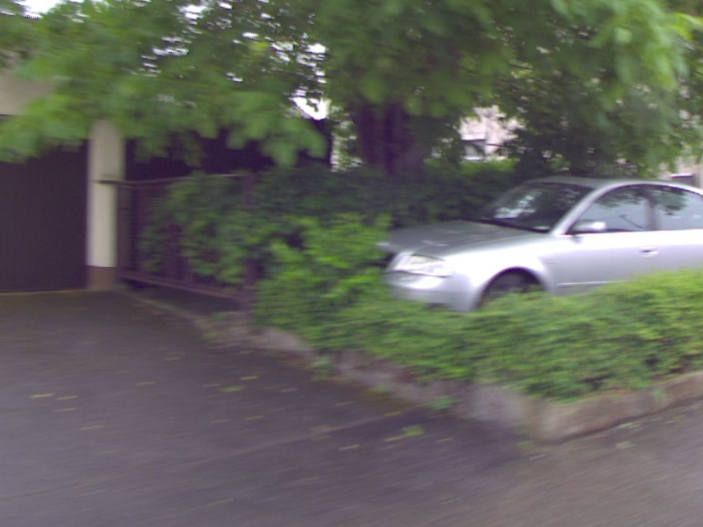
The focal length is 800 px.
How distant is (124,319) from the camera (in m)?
8.83

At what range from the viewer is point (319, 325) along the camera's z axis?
6.62 metres

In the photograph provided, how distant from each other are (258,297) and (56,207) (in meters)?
4.50

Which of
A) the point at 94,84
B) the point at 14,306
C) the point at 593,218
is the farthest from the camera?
the point at 14,306

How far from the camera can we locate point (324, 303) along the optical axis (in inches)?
260

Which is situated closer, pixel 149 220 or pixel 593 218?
pixel 593 218

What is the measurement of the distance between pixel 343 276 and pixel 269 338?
37.0 inches

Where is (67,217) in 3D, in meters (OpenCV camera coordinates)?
(-3.71, -0.59, 10.94)

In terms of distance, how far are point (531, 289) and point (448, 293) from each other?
84 cm

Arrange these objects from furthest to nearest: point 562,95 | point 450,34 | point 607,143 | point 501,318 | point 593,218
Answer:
point 607,143 → point 593,218 → point 562,95 → point 450,34 → point 501,318

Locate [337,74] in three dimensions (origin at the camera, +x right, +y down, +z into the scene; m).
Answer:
(-0.14, -1.97, 8.56)

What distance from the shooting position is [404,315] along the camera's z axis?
19.3 ft

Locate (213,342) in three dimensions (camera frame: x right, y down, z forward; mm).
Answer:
(-1240, 691, 7557)

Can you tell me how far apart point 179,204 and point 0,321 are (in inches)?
84.0

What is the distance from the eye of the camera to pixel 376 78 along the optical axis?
6.28m

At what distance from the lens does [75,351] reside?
721 centimetres

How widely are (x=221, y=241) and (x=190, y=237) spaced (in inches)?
32.6

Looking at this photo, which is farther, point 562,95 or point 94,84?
point 562,95

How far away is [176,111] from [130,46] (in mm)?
690

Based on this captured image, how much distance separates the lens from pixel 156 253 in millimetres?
9503

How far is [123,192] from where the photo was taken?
10609 millimetres

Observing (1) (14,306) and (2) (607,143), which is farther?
(1) (14,306)

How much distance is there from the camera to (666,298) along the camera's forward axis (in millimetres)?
5311
